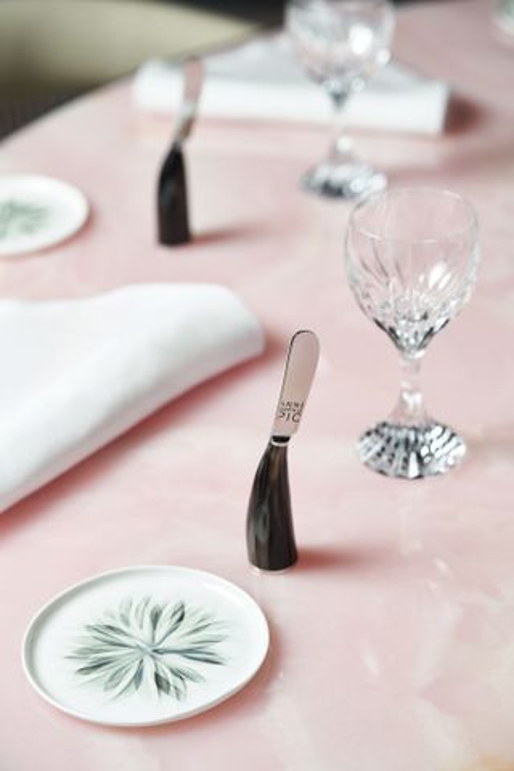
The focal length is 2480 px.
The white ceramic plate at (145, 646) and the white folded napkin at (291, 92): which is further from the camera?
The white folded napkin, I'd say.
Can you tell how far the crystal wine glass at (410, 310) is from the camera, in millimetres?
I'd say 1415 mm.
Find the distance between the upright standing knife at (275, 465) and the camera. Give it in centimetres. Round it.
131 cm.
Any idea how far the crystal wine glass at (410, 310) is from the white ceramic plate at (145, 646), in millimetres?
Approximately 280 mm.
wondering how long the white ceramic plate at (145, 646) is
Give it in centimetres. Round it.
close to 12 cm
